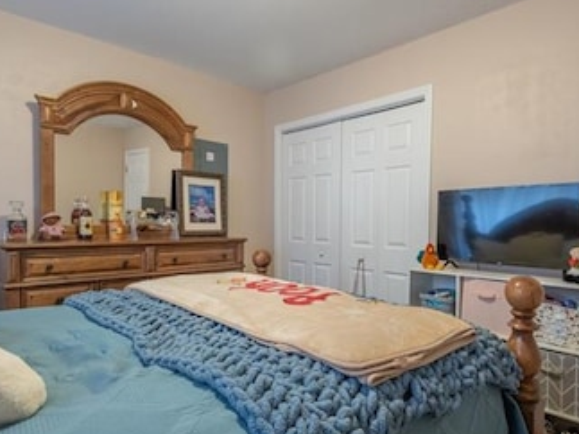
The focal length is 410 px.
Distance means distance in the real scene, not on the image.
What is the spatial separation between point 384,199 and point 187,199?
151cm

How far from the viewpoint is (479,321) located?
2.12 metres

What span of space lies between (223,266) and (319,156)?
1.23 meters

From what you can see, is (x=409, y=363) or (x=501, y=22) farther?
(x=501, y=22)

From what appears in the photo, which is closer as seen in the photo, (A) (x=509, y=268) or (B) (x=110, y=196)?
(A) (x=509, y=268)

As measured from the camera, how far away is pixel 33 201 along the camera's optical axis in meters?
2.64

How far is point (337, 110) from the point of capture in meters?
3.29

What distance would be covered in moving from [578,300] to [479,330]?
3.64 feet

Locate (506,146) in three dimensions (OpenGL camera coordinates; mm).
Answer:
(1270, 403, -2356)

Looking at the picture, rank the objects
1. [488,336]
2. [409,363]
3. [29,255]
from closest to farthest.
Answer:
[409,363], [488,336], [29,255]

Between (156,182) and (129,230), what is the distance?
0.41 metres

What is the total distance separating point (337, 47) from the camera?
9.63 ft

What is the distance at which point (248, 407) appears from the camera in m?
0.71

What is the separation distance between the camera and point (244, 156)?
12.3 ft

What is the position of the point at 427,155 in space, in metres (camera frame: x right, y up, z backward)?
(0.93, 0.40, -2.72)

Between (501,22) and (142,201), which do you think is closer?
(501,22)

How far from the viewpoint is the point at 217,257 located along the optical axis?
3059mm

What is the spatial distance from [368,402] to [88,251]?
2150 millimetres

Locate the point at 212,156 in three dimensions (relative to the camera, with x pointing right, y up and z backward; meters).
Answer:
(-0.64, 0.49, -3.50)

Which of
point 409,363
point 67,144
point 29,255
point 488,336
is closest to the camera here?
point 409,363

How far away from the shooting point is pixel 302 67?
3.30 meters

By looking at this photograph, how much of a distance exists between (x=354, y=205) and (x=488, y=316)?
1.41m

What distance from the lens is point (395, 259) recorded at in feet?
9.63
